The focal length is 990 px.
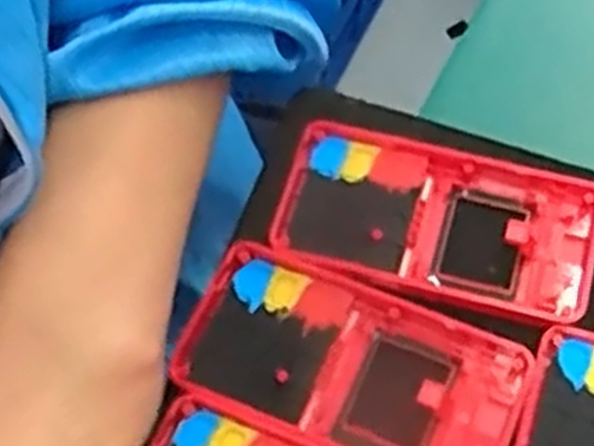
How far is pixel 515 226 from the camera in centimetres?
37.5

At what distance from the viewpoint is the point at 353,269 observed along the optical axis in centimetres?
37.5

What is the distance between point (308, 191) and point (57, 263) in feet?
0.391

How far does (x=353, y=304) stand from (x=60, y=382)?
119 millimetres

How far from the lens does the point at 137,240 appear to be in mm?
327

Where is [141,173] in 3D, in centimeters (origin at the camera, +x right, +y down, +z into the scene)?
(-5.2, -1.6, 33.7)

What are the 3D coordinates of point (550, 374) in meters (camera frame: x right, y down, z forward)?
(0.093, 0.056, 0.358)

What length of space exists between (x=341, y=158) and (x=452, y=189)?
0.046 m

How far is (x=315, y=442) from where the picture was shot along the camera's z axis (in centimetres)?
34.6

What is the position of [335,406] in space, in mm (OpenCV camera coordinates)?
(14, 68, 366)

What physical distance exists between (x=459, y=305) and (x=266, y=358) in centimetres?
7.4

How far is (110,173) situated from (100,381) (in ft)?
0.228

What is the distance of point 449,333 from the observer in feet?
1.199

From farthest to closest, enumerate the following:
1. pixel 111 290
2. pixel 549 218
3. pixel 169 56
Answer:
pixel 549 218 > pixel 169 56 > pixel 111 290

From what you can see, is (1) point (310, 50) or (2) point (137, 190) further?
(1) point (310, 50)

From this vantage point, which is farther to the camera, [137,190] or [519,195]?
[519,195]

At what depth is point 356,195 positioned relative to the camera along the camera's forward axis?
397mm

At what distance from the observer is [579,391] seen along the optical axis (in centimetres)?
35.3

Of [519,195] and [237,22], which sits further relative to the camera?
[519,195]

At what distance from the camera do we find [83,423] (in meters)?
0.298

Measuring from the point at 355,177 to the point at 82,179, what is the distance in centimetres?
11.8

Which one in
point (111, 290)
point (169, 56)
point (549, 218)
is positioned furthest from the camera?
point (549, 218)

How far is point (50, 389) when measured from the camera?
0.978 feet
